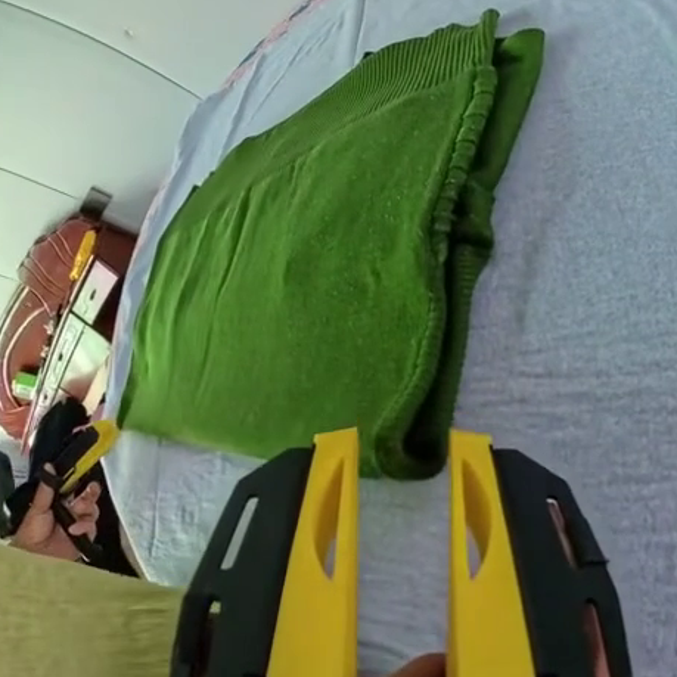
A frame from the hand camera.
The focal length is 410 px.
**Please report the distance between the lens and point <491, 370>. Use centimetres. Roughly is fine.**
20 cm

**How far is point <633, 155> from where the picture was taken, in centimetres? Roughly is fine.**
19 cm

**Please tell me the depth of point <241, 632> as seen from the camera. Use centimetres. Roughly is fine.**
6 cm

